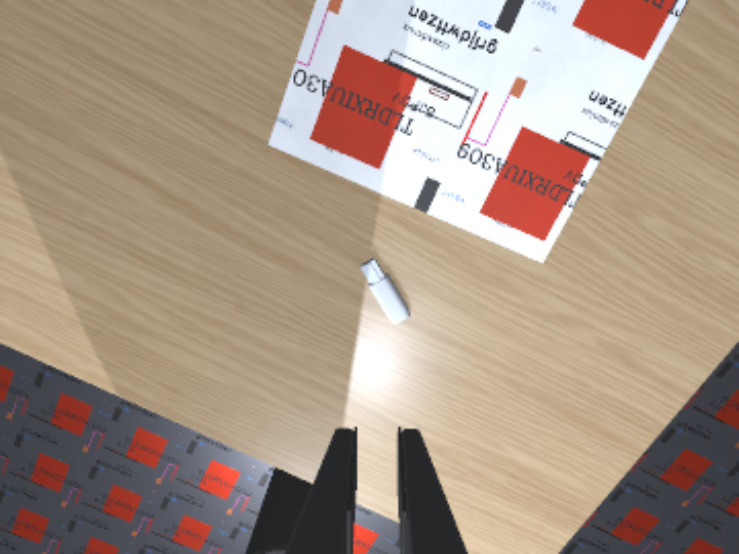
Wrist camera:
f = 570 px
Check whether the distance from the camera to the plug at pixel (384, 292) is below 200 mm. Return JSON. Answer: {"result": false}
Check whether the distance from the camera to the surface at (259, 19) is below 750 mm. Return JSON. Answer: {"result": true}
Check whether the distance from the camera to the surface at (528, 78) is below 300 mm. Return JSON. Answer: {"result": false}
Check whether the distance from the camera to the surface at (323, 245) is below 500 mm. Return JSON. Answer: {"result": true}
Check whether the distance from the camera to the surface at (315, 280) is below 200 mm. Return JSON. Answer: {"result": false}
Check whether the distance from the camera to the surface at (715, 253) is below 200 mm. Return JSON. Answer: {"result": false}
